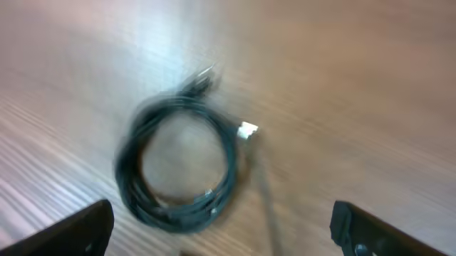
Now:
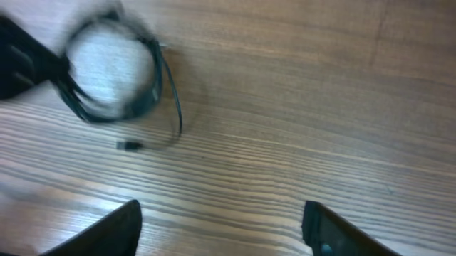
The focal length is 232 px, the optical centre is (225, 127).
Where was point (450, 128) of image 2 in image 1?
out of view
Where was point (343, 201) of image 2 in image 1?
out of view
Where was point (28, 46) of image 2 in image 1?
moved
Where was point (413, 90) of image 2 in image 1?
out of view
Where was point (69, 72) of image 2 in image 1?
moved
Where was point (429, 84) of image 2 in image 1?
out of view
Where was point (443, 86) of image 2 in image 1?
out of view
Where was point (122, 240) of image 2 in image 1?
on the gripper
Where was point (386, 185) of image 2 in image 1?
out of view
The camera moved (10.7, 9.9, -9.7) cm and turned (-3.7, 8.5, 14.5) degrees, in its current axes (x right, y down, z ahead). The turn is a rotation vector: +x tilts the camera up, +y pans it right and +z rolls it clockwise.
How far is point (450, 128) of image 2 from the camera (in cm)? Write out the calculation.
In image 1: out of view, so can't triangulate
Depth ~ 31.0 cm
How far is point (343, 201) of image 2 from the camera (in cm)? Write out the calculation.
In image 1: out of view, so can't triangulate
Depth ~ 31.7 cm
